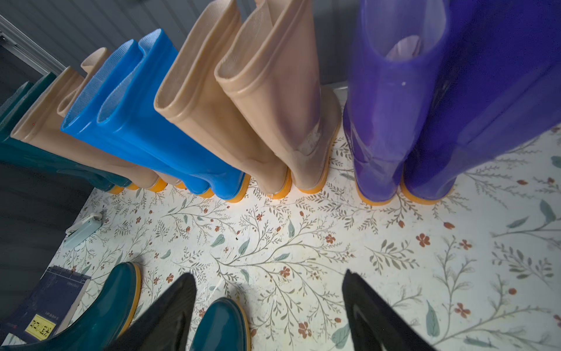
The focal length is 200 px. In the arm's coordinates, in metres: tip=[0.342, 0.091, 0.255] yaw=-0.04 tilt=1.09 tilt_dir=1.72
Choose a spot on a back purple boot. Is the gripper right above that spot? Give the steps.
Back purple boot: at (392, 76)
Spot straight below the gripper: (329, 304)
Error right in the picture ≈ 0.076 m
Error up in the picture ≈ 0.091 m
Picture right, in the arm's axes = (cos(yaw), sin(yaw)) = (cos(-0.04), sin(-0.04)) = (0.999, -0.040)
Picture up, in the arm's axes = (-sin(yaw), cos(yaw)) = (0.040, 0.999)
Move = error right × picture right + error up × picture up = 0.076 × (0.999, -0.040) + 0.091 × (0.040, 0.999) = (0.080, 0.088) m
New position = tip + move = (0.342, 0.091) + (0.080, 0.088) = (0.422, 0.179) m
Length of the move = √(0.080² + 0.088²) = 0.119 m
Lined up (within 0.02 m)? 0.119 ≥ 0.02, so no
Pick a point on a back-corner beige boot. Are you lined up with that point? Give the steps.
Back-corner beige boot: at (191, 101)
Spot straight below the gripper: (329, 304)
Error right in the picture ≈ -0.074 m
Error up in the picture ≈ 0.139 m
Picture right, in the arm's axes = (cos(yaw), sin(yaw)) = (cos(-0.04), sin(-0.04)) = (0.999, -0.040)
Picture up, in the arm's axes = (-sin(yaw), cos(yaw)) = (0.040, 0.999)
Move = error right × picture right + error up × picture up = -0.074 × (0.999, -0.040) + 0.139 × (0.040, 0.999) = (-0.068, 0.142) m
New position = tip + move = (0.342, 0.091) + (-0.068, 0.142) = (0.274, 0.233) m
Length of the move = √((-0.068)² + 0.142²) = 0.157 m
Lined up (within 0.02 m)? 0.157 ≥ 0.02, so no
